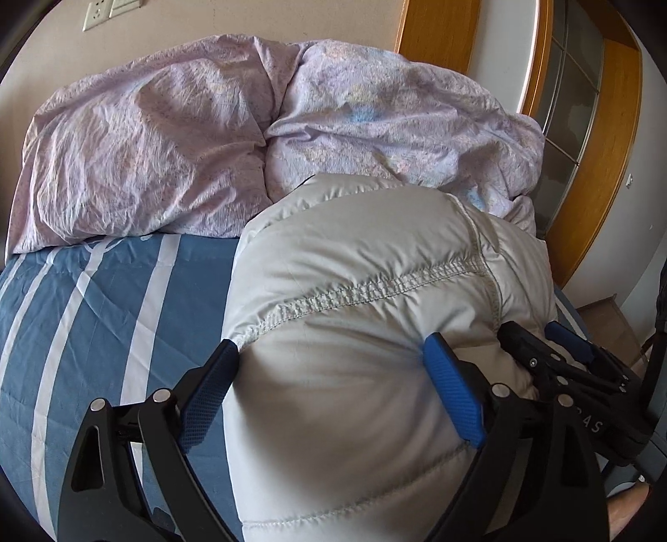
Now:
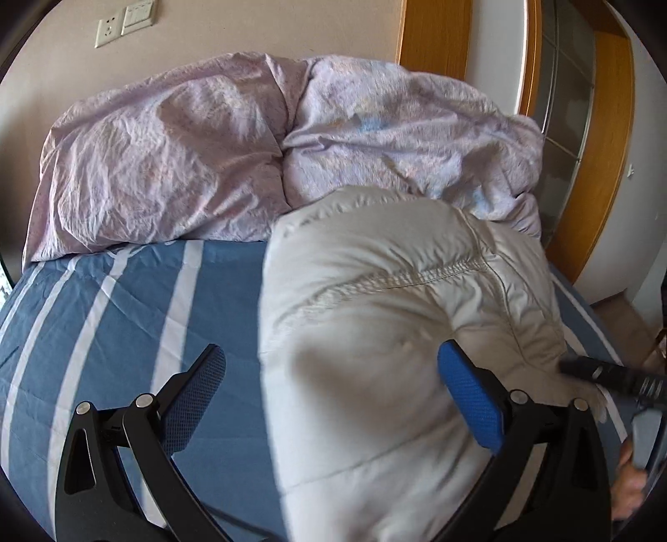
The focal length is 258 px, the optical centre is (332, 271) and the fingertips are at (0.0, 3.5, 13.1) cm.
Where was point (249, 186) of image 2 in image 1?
[227, 179]
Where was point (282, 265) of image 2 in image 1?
[247, 267]
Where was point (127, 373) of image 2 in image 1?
[98, 380]
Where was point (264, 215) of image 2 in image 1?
[242, 210]
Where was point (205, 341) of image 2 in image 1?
[173, 349]
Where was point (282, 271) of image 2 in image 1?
[246, 274]
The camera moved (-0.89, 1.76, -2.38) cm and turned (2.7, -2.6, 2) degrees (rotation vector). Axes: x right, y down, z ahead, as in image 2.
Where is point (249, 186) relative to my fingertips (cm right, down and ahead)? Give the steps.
Match in image 1: (227, 179)
Lens distortion: too large to triangulate
Depth ≈ 32.2 cm
Right of the camera ≈ -11.2 cm
Down from the camera ≈ -11.4 cm
From the fingertips = (right, down, depth) − fingertips = (-11.2, -11.4, 32.2) − (0.0, 3.5, 13.1) = (-11.2, -14.9, 19.1) cm
Would closing now pinch that exact spot? no
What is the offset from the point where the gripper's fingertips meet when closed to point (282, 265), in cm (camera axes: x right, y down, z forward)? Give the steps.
Match in image 1: (247, 267)
Lens distortion: small
Without the rotation = (247, 267) rotated by (-2.7, 2.6, -2) degrees = (260, 282)
Shift in x = 260 − 282 = -22 px
Pixels from centre = 260 − 332 = -72 px
Depth = (focal length × move right − pixels from centre × move ahead) / shift = (258 × (-0.89) − (-72) × (-2.38)) / (-22) = (-229.62 − 171.36) / (-22) = -400.98 / (-22) = 18.2 cm
Right of the camera = (x − centre x) × depth / focal length = (282 − 332) × 18.2 / 258 = -3.5 cm
Down from the camera = (y − centre y) × depth / focal length = (265 − 271) × 18.2 / 258 = -0.4 cm
From the fingertips = (right, down, depth) − fingertips = (-3.5, -0.4, 18.2) − (0.0, 3.5, 13.1) = (-3.5, -3.9, 5.1) cm
Would closing now pinch that exact spot? no
